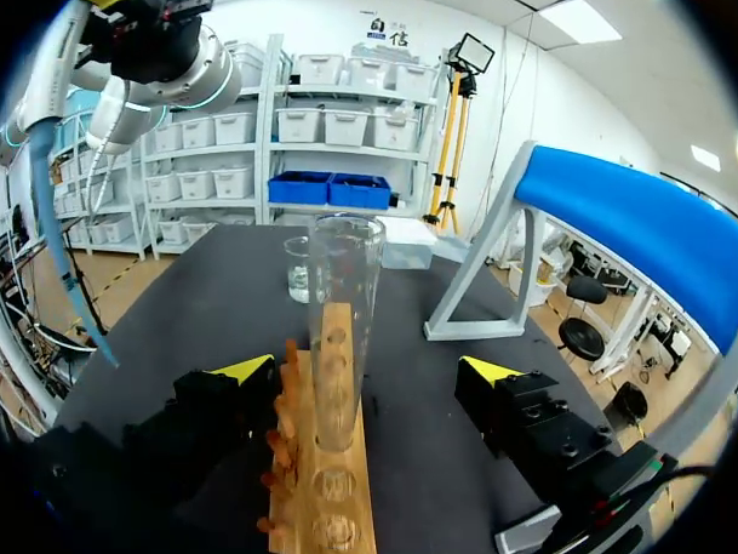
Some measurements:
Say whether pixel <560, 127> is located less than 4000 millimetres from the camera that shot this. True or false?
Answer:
True
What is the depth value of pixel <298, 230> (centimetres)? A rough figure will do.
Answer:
Maybe 62 centimetres.
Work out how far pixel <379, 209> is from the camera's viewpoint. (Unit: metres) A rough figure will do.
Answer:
I'd say 1.71 metres.
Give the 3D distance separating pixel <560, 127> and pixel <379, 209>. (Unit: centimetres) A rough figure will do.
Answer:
About 245 centimetres, straight-line.
